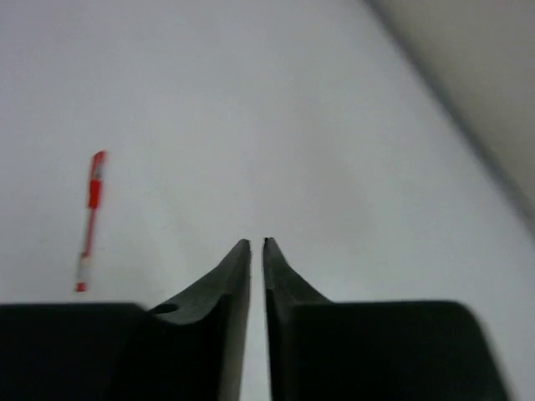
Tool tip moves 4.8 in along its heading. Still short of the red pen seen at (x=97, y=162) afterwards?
Yes.
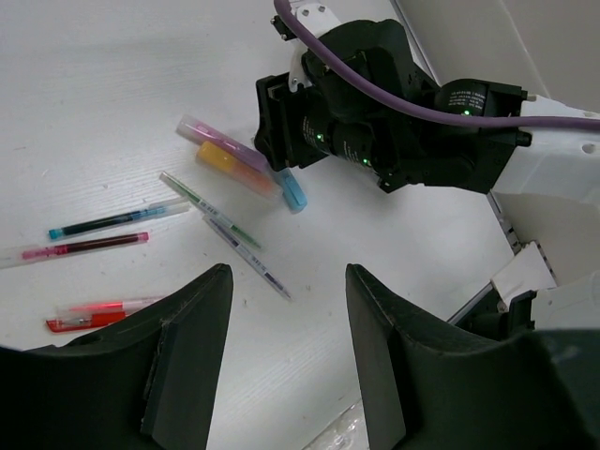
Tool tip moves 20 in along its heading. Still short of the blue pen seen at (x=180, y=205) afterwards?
No.
